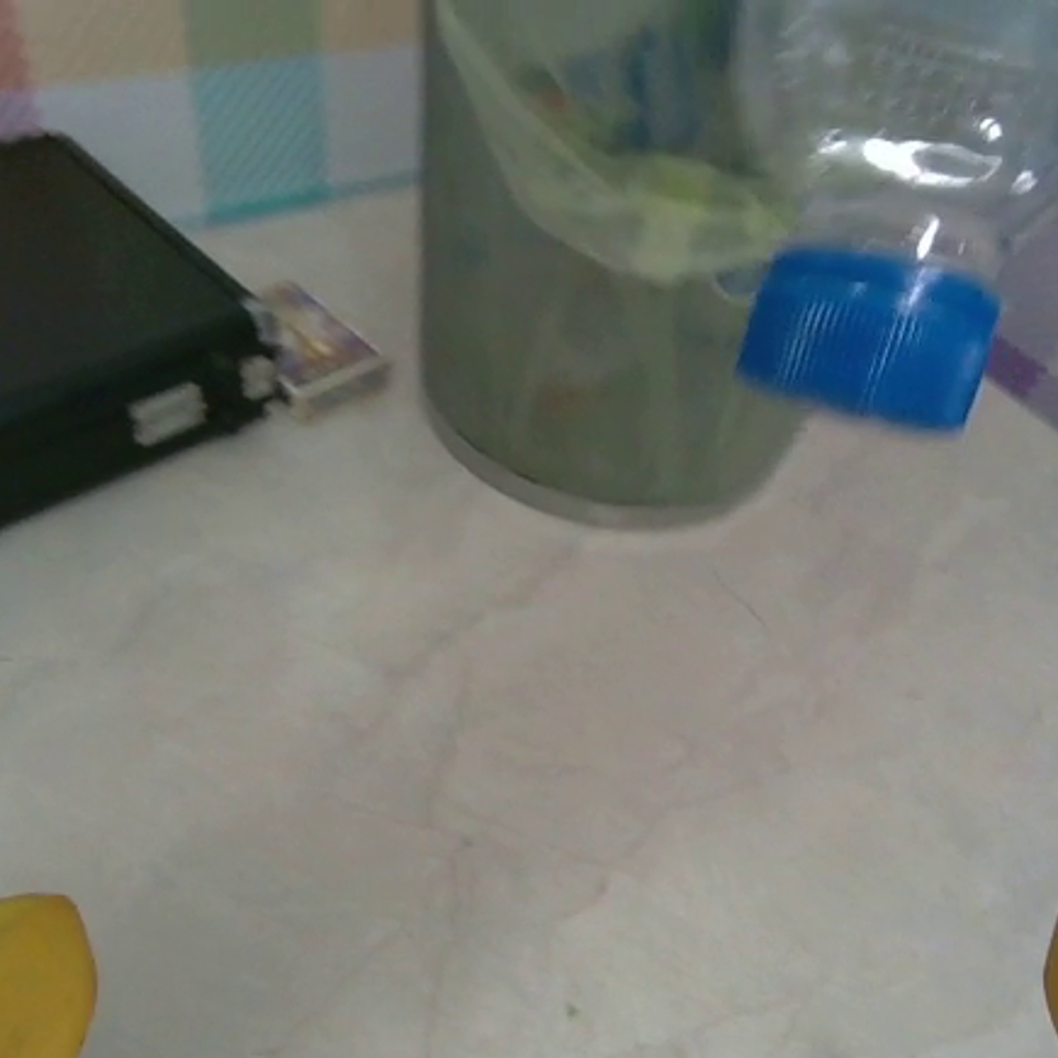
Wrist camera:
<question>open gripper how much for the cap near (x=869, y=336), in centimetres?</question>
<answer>Probably around 2.2 centimetres.</answer>
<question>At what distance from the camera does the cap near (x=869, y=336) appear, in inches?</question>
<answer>I'd estimate 4.8 inches.</answer>
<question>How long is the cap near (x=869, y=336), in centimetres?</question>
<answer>It measures roughly 3.2 centimetres.</answer>
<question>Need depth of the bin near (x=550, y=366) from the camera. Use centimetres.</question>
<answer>Depth: 41.2 centimetres.</answer>
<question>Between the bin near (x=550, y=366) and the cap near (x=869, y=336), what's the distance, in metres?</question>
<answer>Around 0.300 metres.</answer>
